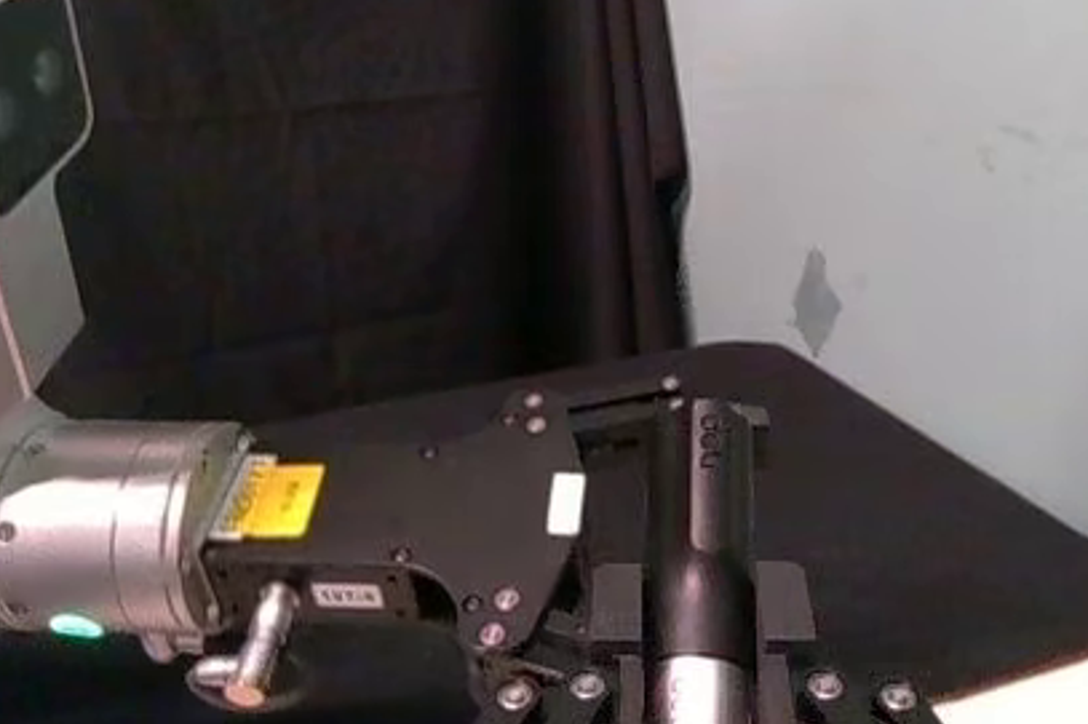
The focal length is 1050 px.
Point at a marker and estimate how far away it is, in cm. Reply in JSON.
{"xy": [704, 559], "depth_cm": 16.1}
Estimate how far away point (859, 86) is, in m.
0.605
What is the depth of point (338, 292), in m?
0.819
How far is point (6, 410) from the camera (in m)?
0.246
